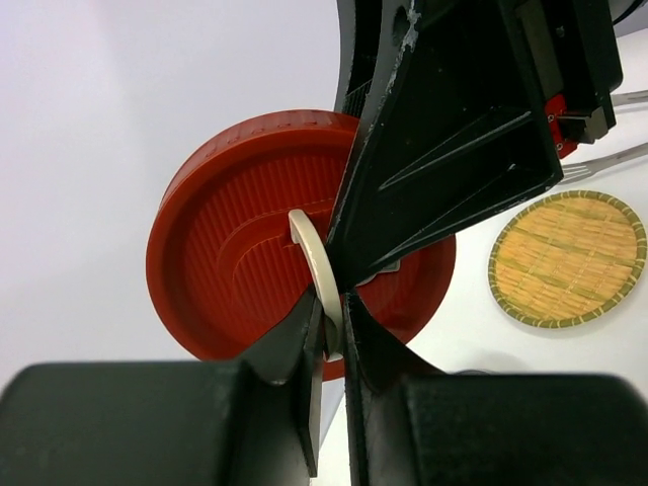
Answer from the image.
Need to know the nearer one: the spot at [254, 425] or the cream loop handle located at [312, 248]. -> spot at [254, 425]
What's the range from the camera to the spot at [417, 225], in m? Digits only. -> 0.131
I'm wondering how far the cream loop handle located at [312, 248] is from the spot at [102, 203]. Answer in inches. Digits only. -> 18.3
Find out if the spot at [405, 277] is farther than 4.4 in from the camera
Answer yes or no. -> yes
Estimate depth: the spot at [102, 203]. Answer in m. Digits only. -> 0.496
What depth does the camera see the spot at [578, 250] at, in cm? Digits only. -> 46.1
